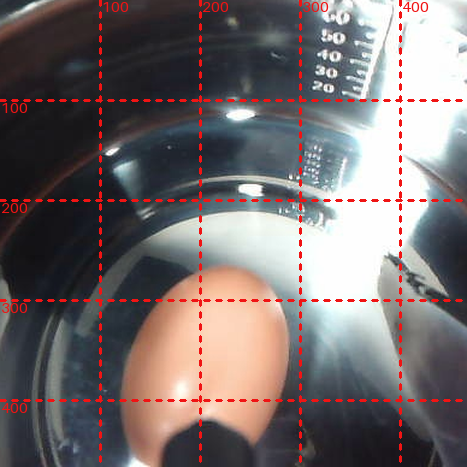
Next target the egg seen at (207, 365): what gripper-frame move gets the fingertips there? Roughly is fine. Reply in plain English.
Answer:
It's 0 centimeters right, 2 centimeters down and 0 centimeters back.
